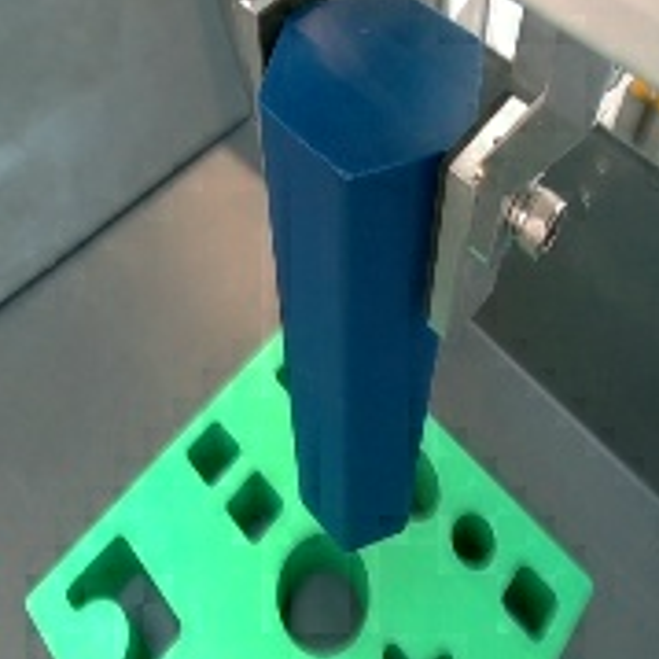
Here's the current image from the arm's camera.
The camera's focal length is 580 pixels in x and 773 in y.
(1) Which of the spot at (208, 635) and the spot at (583, 421) is at the greater distance from the camera?
Solution: the spot at (583, 421)
(2) Which of the spot at (285, 495) and the spot at (388, 369) is at the greater distance from the camera?
Solution: the spot at (285, 495)
(3) Which of the spot at (204, 248) and the spot at (27, 616) is at the greater distance from the camera?
Solution: the spot at (204, 248)
